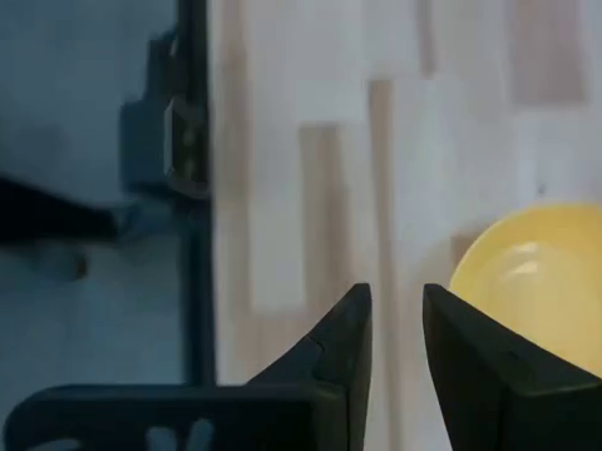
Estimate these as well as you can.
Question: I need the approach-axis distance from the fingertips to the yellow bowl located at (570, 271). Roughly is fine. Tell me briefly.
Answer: 4 in in the pointing direction.

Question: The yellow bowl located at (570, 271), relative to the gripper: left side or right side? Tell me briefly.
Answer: Right, judging by the image.

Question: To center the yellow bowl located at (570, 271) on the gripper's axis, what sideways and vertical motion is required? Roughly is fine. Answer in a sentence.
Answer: You'd move 4 in right and 2 in down.

